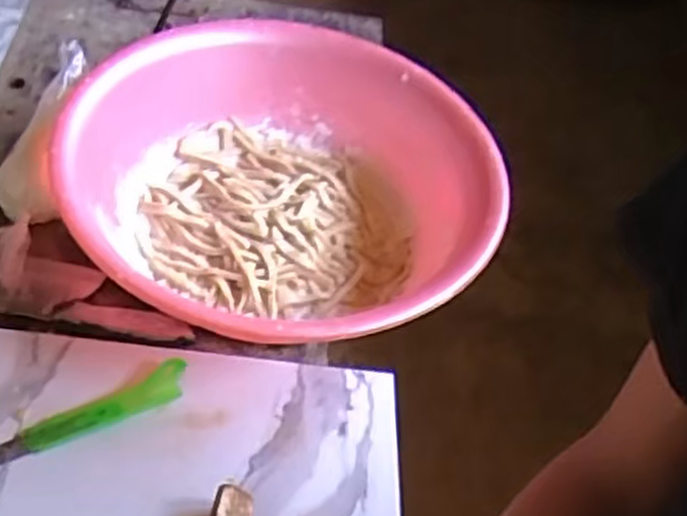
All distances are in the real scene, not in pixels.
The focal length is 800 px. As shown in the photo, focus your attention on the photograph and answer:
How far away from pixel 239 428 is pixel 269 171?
12.21 inches

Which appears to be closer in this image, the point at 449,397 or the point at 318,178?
the point at 318,178

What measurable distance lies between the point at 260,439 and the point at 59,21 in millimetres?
631

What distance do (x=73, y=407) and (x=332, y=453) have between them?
0.220 metres

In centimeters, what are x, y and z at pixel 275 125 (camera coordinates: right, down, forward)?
(-7.8, -15.1, 91.0)

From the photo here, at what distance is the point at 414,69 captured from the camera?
2.770 feet

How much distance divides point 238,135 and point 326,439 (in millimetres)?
379

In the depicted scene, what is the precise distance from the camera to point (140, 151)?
0.827 meters

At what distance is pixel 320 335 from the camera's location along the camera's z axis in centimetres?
62.1

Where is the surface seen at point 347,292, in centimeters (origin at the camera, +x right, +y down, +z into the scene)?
(0.3, 3.3, 78.0)

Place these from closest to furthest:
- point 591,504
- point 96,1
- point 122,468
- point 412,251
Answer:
point 591,504
point 122,468
point 412,251
point 96,1

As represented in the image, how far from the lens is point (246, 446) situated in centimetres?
65.6

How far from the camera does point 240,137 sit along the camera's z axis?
896mm

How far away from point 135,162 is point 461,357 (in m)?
1.120

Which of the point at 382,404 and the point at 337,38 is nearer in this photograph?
the point at 382,404

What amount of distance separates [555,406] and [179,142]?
1.227 m

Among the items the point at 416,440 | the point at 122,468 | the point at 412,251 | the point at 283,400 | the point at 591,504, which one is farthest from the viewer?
the point at 416,440

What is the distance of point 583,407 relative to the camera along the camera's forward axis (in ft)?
5.919

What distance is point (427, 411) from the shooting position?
1.757m

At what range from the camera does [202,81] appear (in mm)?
856

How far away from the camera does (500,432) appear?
1773 millimetres

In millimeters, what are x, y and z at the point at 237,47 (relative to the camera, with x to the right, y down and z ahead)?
(-116, -228, 865)

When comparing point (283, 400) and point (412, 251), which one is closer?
point (283, 400)
